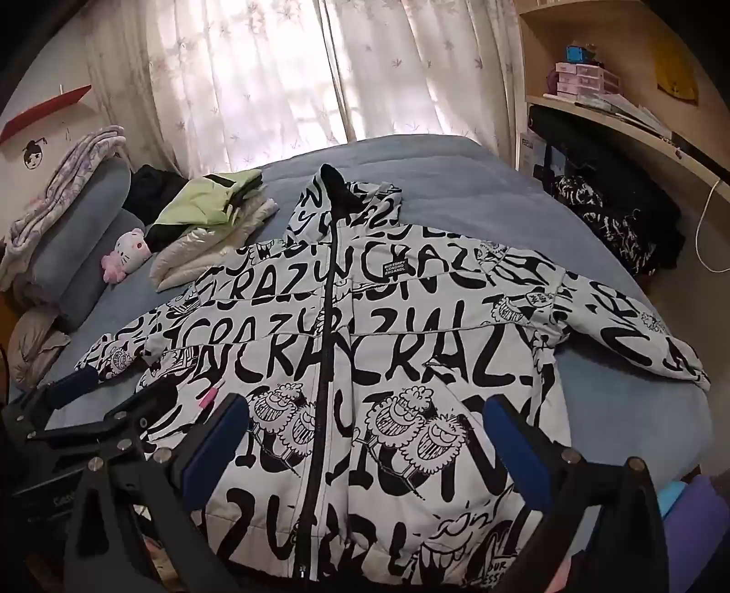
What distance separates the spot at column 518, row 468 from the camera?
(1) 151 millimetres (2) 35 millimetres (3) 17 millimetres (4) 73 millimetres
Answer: 4
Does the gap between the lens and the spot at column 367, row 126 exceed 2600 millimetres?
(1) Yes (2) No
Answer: 2
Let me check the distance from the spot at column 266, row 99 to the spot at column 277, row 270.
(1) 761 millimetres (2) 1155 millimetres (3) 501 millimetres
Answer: 2
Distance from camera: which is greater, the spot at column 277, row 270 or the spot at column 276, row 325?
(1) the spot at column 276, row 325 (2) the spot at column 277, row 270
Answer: 2
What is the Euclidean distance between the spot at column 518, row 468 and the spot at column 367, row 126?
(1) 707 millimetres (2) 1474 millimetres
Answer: 2
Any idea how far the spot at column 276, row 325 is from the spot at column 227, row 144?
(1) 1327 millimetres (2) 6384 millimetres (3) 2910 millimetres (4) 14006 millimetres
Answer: 1
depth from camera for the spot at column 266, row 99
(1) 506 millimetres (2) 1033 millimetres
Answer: 2
